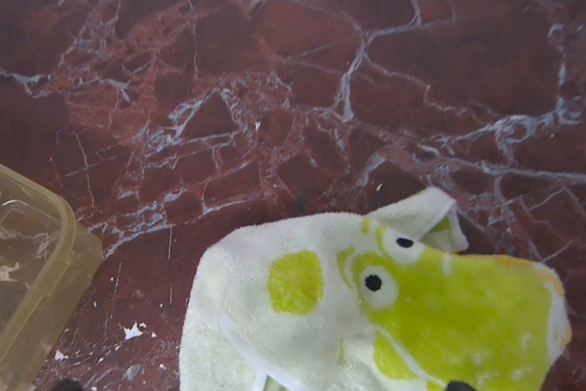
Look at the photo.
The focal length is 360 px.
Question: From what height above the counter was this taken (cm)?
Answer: Approximately 25.3 centimeters.

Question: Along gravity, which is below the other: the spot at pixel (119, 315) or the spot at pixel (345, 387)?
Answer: The spot at pixel (119, 315).

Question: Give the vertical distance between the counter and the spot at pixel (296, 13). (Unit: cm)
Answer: Approximately 0.0 centimeters.

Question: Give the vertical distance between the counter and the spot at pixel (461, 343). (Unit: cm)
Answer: Approximately 5.8 centimeters.

